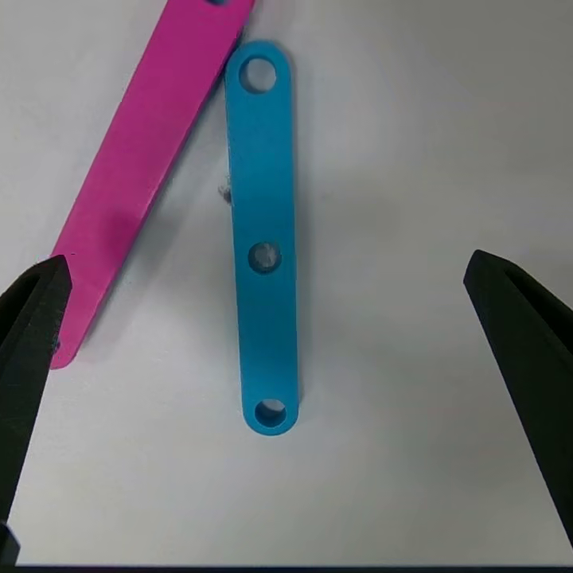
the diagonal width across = 0.018 metres.
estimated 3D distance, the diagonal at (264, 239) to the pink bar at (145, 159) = 0.040 metres.
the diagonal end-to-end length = 0.115 metres.
